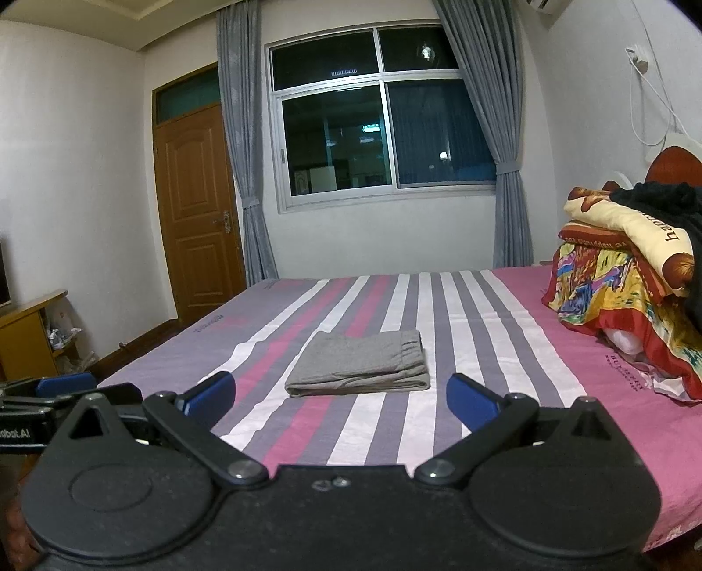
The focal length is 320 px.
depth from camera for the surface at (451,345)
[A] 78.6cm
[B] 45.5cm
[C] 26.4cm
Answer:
A
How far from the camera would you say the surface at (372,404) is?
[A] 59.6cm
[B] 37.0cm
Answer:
A
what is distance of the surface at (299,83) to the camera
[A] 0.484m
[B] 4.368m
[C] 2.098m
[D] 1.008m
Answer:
C
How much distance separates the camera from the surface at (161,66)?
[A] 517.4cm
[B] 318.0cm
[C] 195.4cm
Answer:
C
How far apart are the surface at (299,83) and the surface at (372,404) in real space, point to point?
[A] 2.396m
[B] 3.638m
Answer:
A
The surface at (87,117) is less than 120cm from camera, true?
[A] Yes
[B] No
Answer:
B
